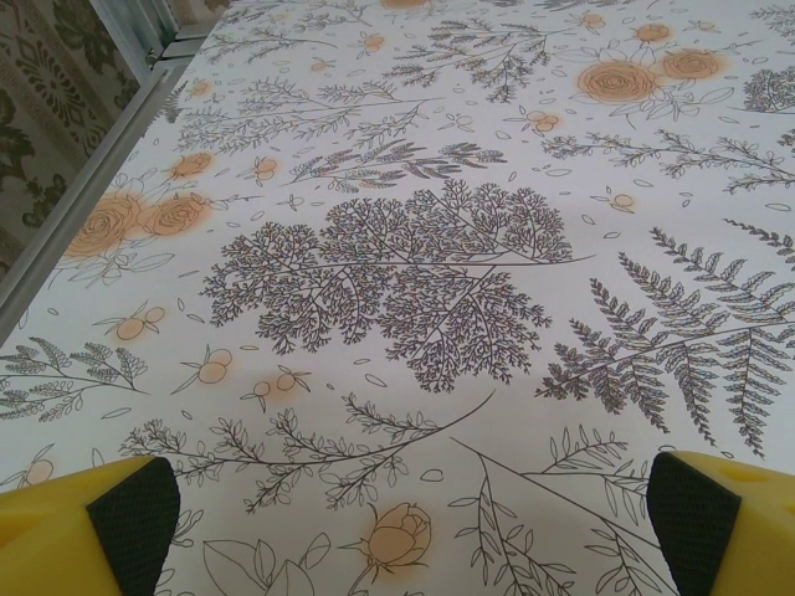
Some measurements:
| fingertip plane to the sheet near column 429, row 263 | 12 centimeters |
